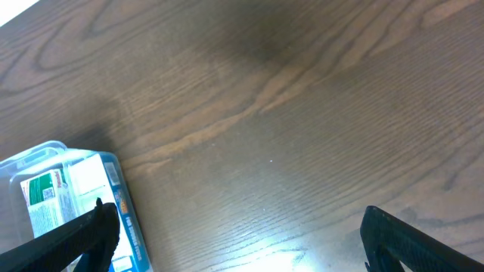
Which direction, left or right, aligns the end effector with the container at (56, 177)?
left
What's the approach distance from the fingertips to the container? Report lengths in cm.
roughly 18.7 cm
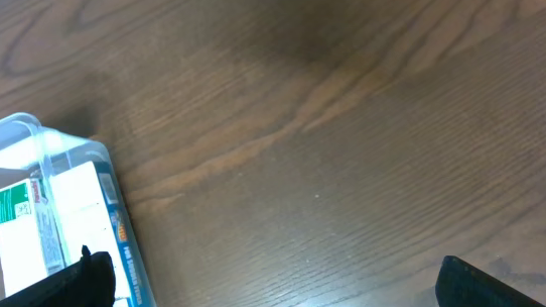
Which direction, left or right, aligns the end effector with the container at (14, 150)?
left
What's the approach distance from the fingertips to the container? Report lengths in cm.
roughly 22.2 cm
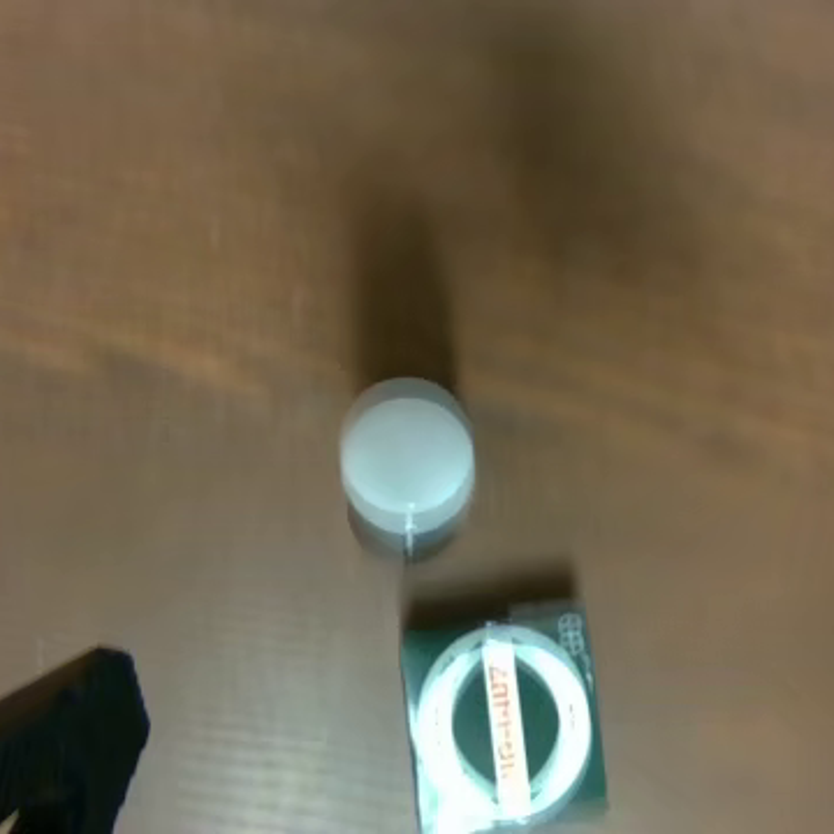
Which direction, left or right, aligns the end effector with the white cap?
left
What's the approach distance from the fingertips to the white cap? Report lengths in cm.
roughly 7.6 cm
